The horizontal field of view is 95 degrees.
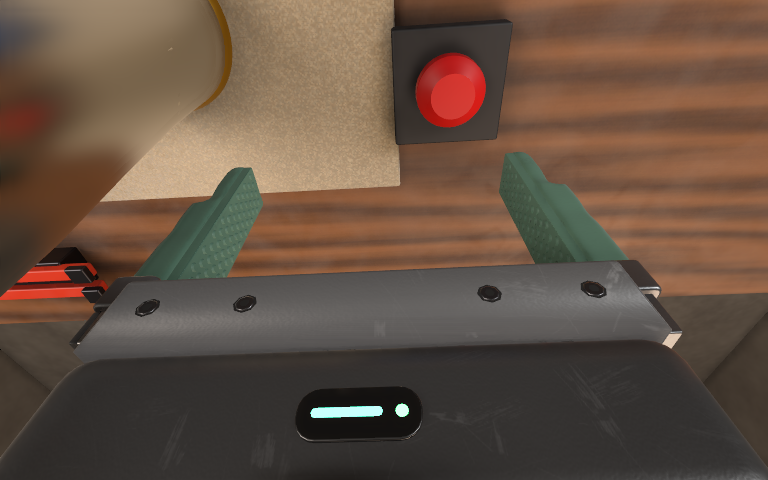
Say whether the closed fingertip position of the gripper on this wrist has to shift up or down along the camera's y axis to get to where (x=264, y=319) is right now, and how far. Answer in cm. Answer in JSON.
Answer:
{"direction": "down", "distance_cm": 4.3}

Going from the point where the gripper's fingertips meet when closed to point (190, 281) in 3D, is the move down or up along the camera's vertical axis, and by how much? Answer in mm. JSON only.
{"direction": "down", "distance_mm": 37}

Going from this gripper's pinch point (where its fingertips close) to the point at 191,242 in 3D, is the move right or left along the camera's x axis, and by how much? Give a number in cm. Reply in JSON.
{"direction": "left", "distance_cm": 5.9}

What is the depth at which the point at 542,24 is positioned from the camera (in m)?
0.263

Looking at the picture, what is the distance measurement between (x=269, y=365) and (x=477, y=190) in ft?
1.042

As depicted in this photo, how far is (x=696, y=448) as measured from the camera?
0.047 meters

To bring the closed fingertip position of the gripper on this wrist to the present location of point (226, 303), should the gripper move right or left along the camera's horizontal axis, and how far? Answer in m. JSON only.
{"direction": "left", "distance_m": 0.030}

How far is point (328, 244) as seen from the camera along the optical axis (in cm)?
39.1

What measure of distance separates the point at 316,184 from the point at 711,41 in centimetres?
33.7

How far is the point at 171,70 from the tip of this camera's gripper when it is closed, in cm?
13.3

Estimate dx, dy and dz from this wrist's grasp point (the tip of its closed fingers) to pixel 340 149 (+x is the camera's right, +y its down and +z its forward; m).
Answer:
(-0.037, -0.054, 0.156)

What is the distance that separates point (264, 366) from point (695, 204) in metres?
0.455

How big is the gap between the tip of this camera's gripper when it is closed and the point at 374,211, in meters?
0.203

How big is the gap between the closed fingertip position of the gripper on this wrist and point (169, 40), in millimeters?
142

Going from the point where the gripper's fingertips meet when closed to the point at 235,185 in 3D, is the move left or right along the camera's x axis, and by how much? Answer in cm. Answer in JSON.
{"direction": "left", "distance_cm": 5.8}

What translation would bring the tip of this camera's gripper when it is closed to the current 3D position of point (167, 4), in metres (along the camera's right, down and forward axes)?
(-0.118, -0.104, 0.036)

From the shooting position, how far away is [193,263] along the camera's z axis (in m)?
0.108

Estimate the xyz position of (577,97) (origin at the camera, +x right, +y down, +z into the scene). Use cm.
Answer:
(16.2, -11.9, 29.5)

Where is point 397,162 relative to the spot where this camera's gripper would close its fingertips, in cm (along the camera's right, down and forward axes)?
(1.5, -4.4, 16.4)

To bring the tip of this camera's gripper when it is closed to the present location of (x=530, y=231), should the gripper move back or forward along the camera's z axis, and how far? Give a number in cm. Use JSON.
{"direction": "back", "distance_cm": 3.5}
